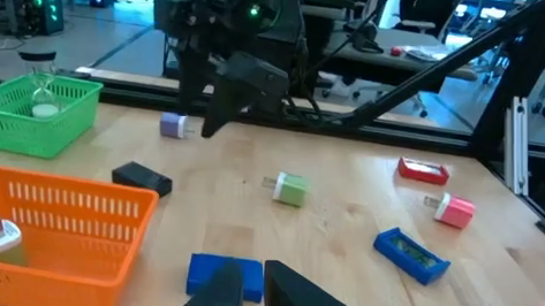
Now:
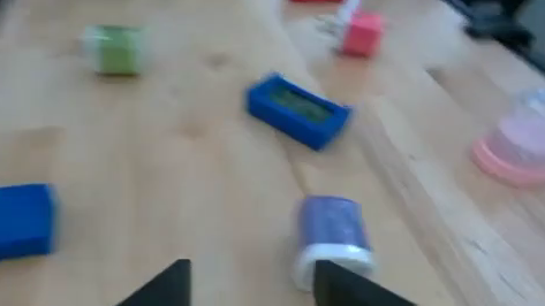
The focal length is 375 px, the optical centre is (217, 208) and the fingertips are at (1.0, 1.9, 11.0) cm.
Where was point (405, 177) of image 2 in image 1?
out of view
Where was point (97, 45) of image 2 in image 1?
[281, 183]
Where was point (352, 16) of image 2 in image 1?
[449, 198]
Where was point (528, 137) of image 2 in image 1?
out of view
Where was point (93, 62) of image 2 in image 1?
[275, 193]
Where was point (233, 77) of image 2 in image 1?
[363, 223]
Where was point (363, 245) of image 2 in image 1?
out of view
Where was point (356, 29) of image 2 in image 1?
[452, 209]
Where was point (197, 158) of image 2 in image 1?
[341, 269]
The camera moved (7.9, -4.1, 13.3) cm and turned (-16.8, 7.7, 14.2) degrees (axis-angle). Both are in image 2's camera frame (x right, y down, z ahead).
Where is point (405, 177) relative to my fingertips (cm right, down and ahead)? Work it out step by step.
Match in image 1: out of view, so can't triangulate
Depth ≈ 22.0 cm
Right of the camera = (x - centre x) * depth / focal length = (405 - 217) * 22.0 / 375 = 11.0 cm
Down from the camera = (y - centre y) * depth / focal length = (177 - 208) * 22.0 / 375 = -1.8 cm
From the fingertips = (right, down, depth) - fingertips = (11.0, -1.8, 22.0) - (1.0, 1.9, 11.0) = (10.0, -3.7, 11.0) cm
If I closed now, would that point be between the fingertips? no
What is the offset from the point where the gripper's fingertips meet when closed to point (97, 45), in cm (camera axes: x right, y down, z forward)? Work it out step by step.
Match in image 1: (281, 183)
Lens distortion: small
Corrected for the turn = (281, 183) rotated by (16.8, -7.7, -14.2) degrees = (210, 59)
Disparity in x = 210 - 97 = 113 px
Pixels from centre = 210 - 217 = -7 px
Depth = (focal length * move right - pixels from centre * move ahead) / disparity = (375 * 7.9 - (-7) * 13.3) / 113 = (2962.5 - (-93.1)) / 113 = 3055.6 / 113 = 27.0 cm
Right of the camera ≈ -8.7 cm
Down from the camera ≈ -11.9 cm
From the fingertips = (right, down, depth) - fingertips = (-8.7, -11.9, 27.0) - (1.0, 1.9, 11.0) = (-9.7, -13.8, 16.0) cm
If I closed now, would that point be between the fingertips? no
